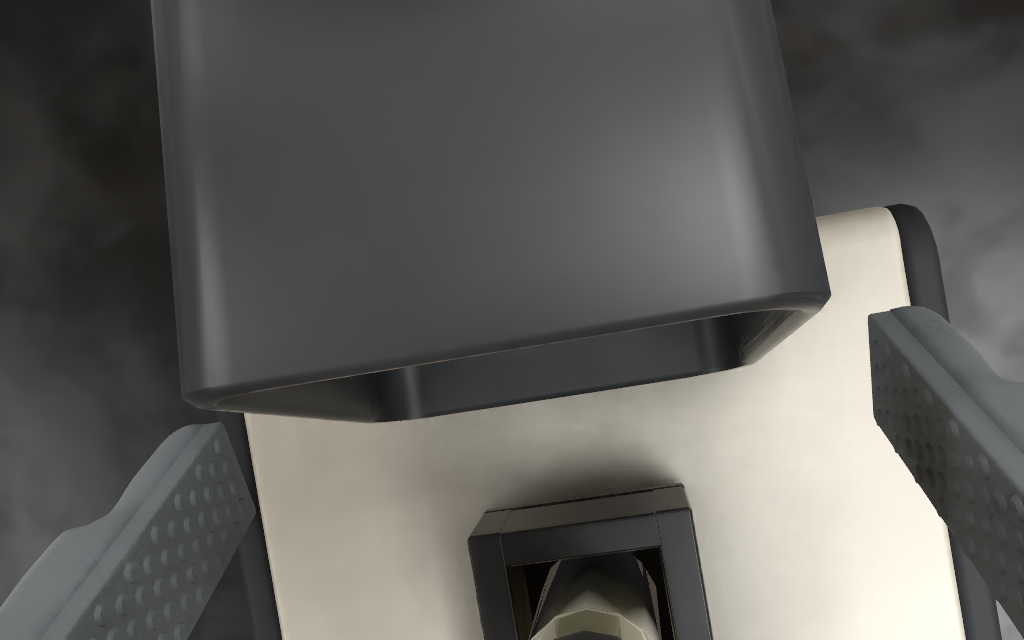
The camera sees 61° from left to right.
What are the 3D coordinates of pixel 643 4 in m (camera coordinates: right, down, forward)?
(0.016, -0.038, 0.105)

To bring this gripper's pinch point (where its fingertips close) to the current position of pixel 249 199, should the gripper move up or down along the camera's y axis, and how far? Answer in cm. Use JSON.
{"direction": "up", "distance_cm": 3.2}

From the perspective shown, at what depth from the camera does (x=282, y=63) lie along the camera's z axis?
0.111 m

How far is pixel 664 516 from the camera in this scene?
180mm

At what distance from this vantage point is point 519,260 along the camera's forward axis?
10.3 cm

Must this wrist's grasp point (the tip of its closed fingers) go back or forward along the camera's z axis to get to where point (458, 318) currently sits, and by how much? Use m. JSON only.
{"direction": "back", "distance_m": 0.049}

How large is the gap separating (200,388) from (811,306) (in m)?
0.075

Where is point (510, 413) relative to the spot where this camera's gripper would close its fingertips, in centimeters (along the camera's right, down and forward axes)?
(-0.5, 0.5, 5.7)

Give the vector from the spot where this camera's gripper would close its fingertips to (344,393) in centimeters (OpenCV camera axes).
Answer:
(-3.7, -0.3, 1.7)

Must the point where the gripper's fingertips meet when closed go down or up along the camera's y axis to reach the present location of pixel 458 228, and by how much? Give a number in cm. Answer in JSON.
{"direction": "up", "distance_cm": 2.8}

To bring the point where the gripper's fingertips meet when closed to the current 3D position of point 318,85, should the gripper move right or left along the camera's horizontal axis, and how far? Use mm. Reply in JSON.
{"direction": "left", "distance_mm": 30}

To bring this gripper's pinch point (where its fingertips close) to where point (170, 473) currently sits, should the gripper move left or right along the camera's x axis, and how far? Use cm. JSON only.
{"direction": "left", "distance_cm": 6.0}

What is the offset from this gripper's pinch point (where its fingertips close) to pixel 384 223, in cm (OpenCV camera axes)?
(-2.1, -2.9, -4.6)

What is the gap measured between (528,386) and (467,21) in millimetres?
99

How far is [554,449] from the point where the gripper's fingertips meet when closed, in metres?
0.058

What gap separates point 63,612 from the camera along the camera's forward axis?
0.110 metres

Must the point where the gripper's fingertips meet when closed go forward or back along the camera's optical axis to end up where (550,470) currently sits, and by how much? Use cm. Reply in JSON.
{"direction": "forward", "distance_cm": 5.6}

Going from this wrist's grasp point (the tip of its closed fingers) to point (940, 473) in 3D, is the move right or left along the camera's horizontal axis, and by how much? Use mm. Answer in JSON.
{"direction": "right", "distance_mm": 53}

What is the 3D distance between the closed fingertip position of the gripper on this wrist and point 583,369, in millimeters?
41

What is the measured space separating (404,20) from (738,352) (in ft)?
0.332
